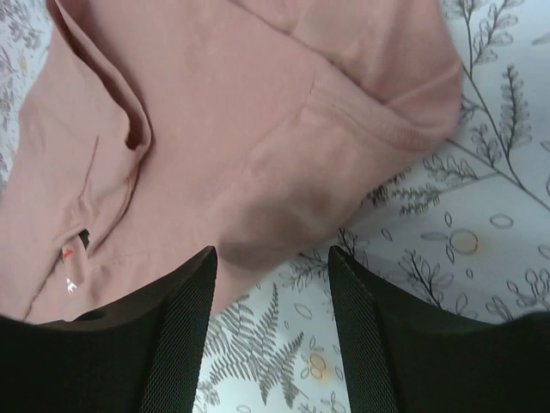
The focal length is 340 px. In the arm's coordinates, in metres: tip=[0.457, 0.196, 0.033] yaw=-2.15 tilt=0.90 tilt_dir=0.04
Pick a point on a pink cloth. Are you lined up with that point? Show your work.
Pink cloth: pixel (259, 114)
Where the gripper would land if it went straight down: (283, 249)
Gap right in the image ≈ -0.013 m
Gap up in the image ≈ 0.061 m
Image right, in the arm's axes = (cos(yaw), sin(yaw)) = (cos(-2.15), sin(-2.15)) = (-0.547, -0.837)
Image up, in the arm's axes = (-sin(yaw), cos(yaw)) = (0.837, -0.547)
Move = gap right × image right + gap up × image up = -0.013 × (-0.547, -0.837) + 0.061 × (0.837, -0.547) = (0.058, -0.022) m
New position = tip + move = (0.457, 0.196) + (0.058, -0.022) = (0.515, 0.174) m
Length of the move = √(0.058² + (-0.022)²) = 0.062 m
Lined up (within 0.02 m)? 0.062 ≥ 0.02, so no
